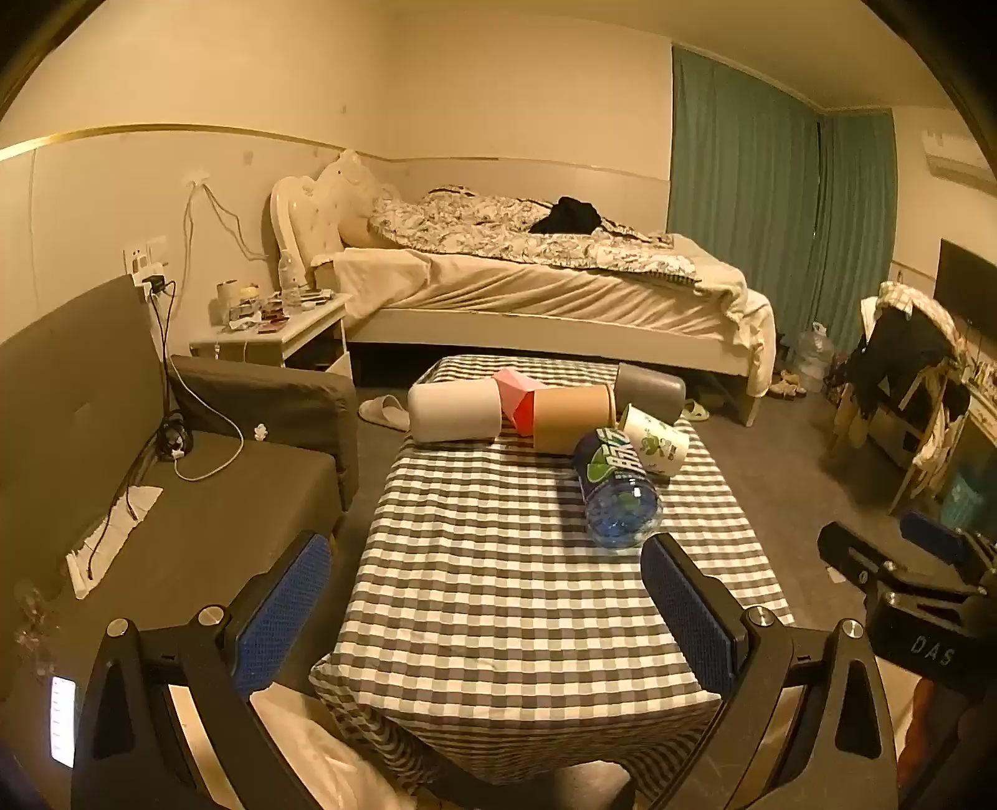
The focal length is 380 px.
[request] With columns numbered from the left edge, is the column shift that would bring the grey cup at (x=652, y=384) to the centre positive or negative?
[reply] negative
[request] If this photo were rotated 90 degrees clockwise, would the grey cup at (x=652, y=384) be below or above the white cup at (x=453, y=412)?
[reply] below
